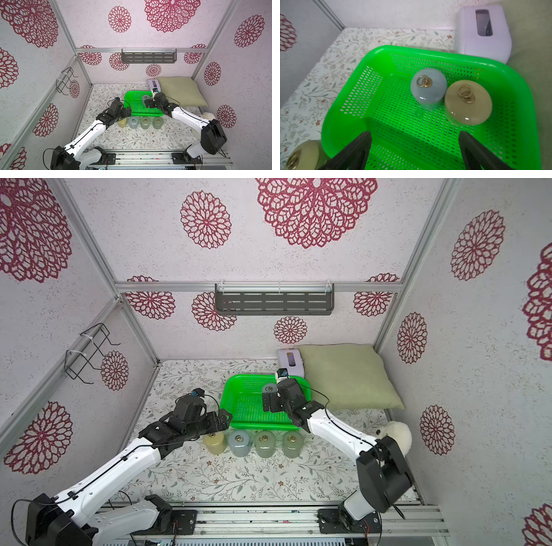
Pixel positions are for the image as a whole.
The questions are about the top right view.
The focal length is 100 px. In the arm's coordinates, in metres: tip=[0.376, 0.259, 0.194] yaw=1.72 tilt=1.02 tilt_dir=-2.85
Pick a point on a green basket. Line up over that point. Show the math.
Green basket: pixel (328, 126)
Spot straight below the gripper: (430, 141)
Error right in the image ≈ -0.214 m
Error up in the image ≈ 0.025 m
Image right, in the arm's axes = (cos(yaw), sin(yaw)) = (cos(1.72), sin(1.72)) = (-0.149, 0.989)
Image up, in the arm's axes = (-sin(yaw), cos(yaw)) = (-0.989, -0.149)
Move = error right × image right + error up × image up = -0.214 × (-0.149, 0.989) + 0.025 × (-0.989, -0.149) = (0.007, -0.215) m
New position = tip + move = (0.376, 0.259) + (0.007, -0.215) = (0.383, 0.044) m
Length of the move = √(0.007² + (-0.215)²) = 0.215 m
Already lined up (within 0.02 m)? 0.215 ≥ 0.02, so no
